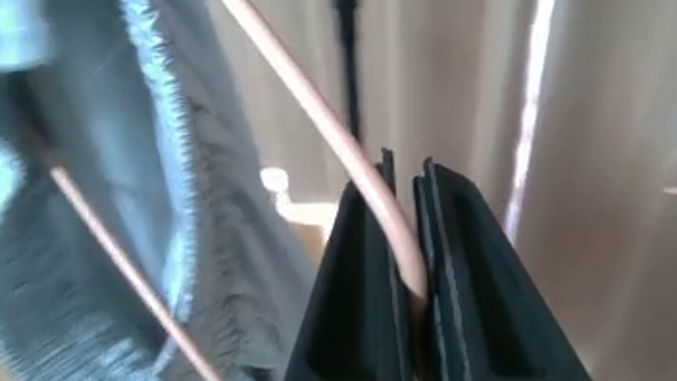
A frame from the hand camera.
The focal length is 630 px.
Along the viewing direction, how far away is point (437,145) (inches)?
41.8 inches
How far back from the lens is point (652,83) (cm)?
72.3 centimeters
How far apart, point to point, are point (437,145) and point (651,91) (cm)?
39.1 centimeters
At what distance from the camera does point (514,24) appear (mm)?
786 millimeters
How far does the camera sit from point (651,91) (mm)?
730 millimeters
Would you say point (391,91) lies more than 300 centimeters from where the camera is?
no
